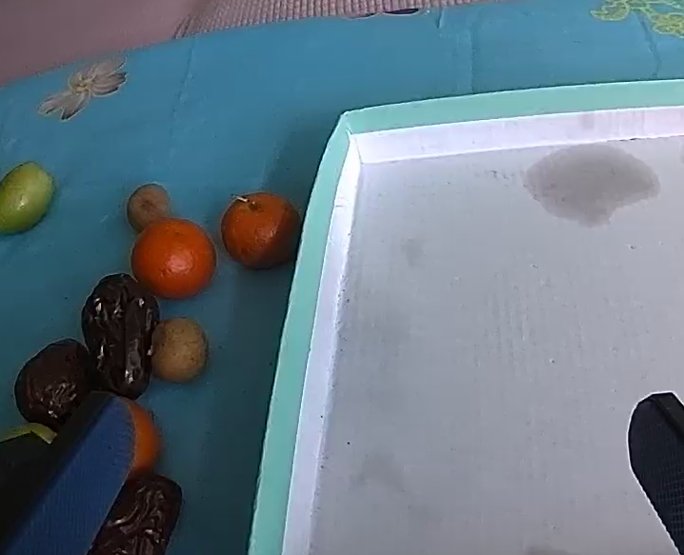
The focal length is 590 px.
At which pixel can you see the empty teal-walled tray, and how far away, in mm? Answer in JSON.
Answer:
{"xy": [306, 338], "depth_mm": 204}

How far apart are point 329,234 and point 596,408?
12.8 centimetres

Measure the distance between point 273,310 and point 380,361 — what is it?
0.187ft

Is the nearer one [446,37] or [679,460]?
[679,460]

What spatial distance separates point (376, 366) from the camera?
217mm

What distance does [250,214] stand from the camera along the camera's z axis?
0.847 feet

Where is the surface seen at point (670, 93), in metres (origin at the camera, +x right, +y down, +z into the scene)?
(0.155, -0.085, 0.235)

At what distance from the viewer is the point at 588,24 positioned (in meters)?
0.33

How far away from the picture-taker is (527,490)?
17.3cm

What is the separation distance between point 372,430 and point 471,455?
0.04 meters

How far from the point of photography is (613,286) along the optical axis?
0.21 meters

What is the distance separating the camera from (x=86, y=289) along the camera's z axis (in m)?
0.29

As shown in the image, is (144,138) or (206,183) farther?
(144,138)

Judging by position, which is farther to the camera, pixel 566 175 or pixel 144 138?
pixel 144 138

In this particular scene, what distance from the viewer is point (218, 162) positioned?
32.9 centimetres

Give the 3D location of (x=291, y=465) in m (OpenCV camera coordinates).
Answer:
(-0.016, 0.059, 0.177)

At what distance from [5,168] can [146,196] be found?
0.617ft

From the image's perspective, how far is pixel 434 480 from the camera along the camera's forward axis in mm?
184
